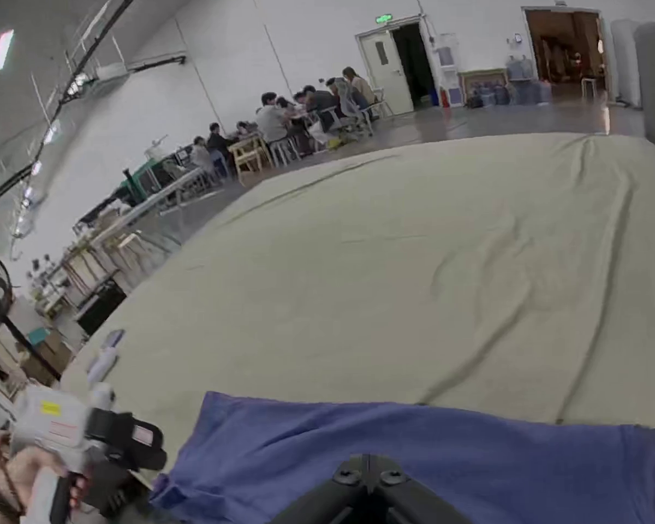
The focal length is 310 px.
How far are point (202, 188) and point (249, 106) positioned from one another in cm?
272.0

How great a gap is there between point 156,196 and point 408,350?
1.484 m

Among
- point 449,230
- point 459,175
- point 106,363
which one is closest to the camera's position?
point 449,230

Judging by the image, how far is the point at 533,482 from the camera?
6.72 inches

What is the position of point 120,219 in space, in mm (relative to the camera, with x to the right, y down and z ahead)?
(-984, -241, 1286)

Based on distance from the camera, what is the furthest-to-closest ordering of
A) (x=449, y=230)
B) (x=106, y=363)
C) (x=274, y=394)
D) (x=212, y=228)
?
(x=212, y=228) → (x=106, y=363) → (x=449, y=230) → (x=274, y=394)

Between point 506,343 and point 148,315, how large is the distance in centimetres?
92.7

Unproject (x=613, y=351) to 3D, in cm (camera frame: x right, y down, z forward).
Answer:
(32.5, 8.6, 23.9)

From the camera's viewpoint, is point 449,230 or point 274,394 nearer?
point 274,394

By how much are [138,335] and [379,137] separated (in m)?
4.778

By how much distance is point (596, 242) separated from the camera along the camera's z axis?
39.7 cm

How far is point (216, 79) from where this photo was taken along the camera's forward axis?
24.446ft

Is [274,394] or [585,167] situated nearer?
[274,394]

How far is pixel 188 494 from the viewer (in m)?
0.267

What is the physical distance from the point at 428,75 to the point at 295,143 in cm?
364.8

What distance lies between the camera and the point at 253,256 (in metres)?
0.840

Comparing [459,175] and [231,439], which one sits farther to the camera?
[459,175]

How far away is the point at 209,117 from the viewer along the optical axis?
8.222m

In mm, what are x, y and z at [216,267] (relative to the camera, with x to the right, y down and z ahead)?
(-332, 9, 898)

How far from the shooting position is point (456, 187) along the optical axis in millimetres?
760

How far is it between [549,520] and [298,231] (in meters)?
0.816

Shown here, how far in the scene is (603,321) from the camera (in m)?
0.276

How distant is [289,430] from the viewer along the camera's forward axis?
314 mm
